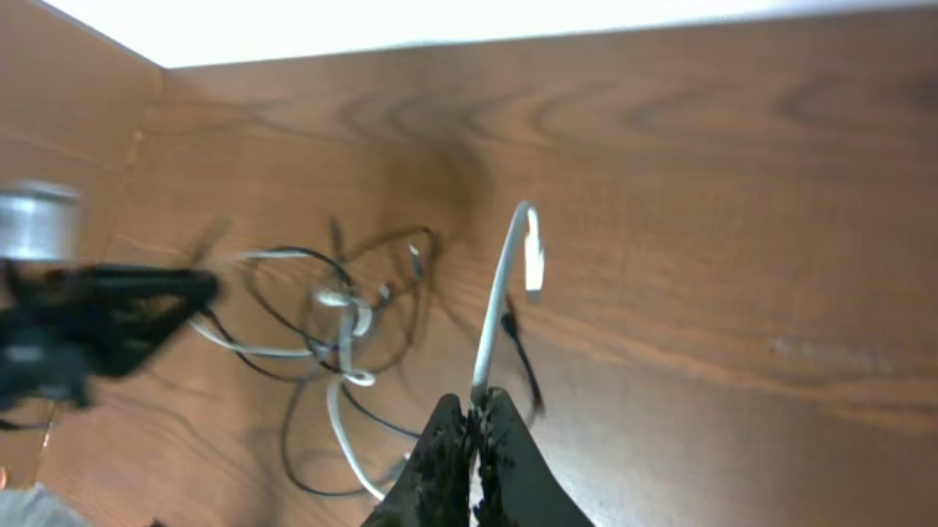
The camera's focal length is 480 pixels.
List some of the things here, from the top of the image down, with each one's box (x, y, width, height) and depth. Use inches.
1. black cable: [243, 246, 110, 105], 27.6 in
2. black cable: [365, 287, 56, 88], 22.1 in
3. black cable: [501, 297, 44, 129], 20.0 in

